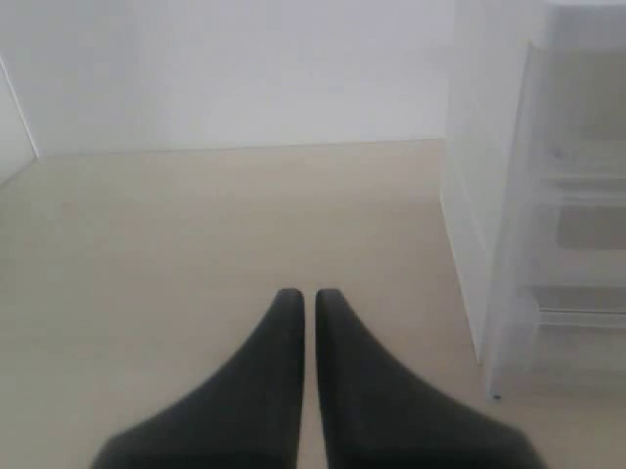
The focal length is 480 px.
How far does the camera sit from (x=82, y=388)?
34.3 cm

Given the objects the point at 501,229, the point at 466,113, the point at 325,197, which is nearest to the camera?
the point at 501,229

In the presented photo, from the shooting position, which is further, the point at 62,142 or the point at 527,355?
the point at 62,142

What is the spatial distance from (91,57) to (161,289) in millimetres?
391

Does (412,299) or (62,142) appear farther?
(62,142)

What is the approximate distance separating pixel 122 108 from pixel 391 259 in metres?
0.46

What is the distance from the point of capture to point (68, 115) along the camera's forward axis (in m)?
0.70

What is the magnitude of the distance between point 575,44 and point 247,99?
0.51 metres

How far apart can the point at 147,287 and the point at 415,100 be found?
42.7cm

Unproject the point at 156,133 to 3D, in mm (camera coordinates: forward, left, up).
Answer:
(705, 225, 116)

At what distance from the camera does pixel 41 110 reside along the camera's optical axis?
2.289ft

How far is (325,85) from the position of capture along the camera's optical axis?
0.65 metres

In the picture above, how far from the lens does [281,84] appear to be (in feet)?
2.15

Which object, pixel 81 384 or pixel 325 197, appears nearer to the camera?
pixel 81 384

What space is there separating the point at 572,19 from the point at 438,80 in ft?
1.48

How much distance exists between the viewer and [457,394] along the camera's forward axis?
0.32 meters

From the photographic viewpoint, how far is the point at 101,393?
1.109 feet

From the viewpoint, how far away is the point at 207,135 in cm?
70.2

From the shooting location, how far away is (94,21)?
24.76 inches

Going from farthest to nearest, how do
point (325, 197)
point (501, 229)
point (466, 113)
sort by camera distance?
point (325, 197) > point (466, 113) > point (501, 229)

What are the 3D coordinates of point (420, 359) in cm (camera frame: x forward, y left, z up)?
(34.7, -7.8, -10.5)

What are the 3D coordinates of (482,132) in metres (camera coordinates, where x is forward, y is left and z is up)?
(0.320, -0.113, 0.053)

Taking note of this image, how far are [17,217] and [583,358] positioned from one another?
1.901 ft
